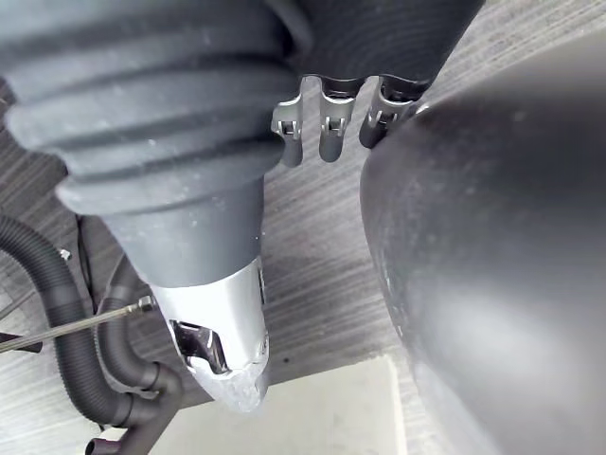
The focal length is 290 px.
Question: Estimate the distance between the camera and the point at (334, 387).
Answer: 669 millimetres.

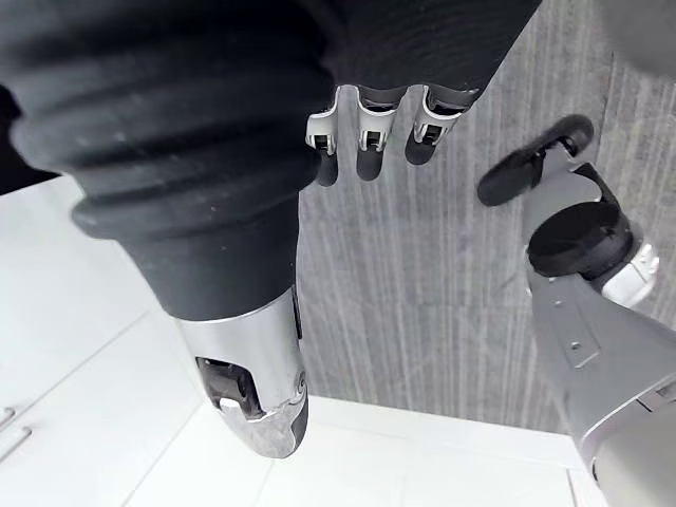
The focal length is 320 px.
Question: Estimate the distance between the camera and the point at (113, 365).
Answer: 848 millimetres.

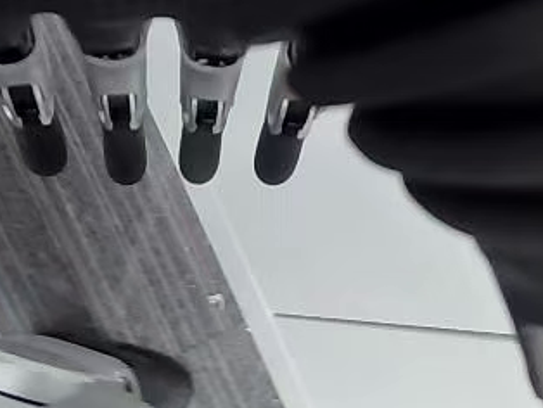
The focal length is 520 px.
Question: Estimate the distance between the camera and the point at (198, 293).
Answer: 641 millimetres.

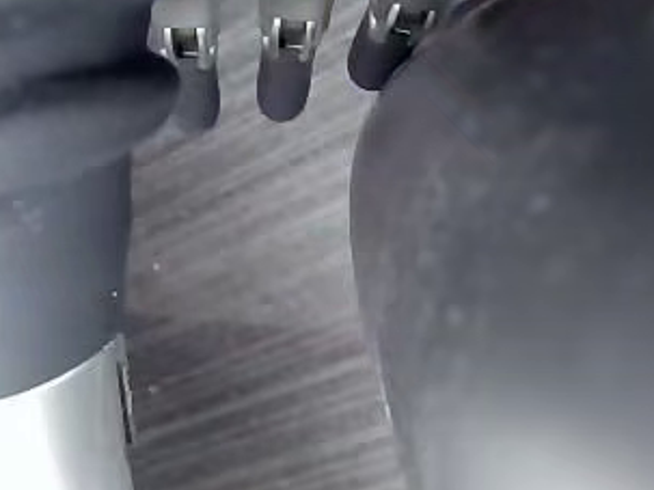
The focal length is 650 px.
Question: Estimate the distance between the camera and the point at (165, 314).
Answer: 693 millimetres.

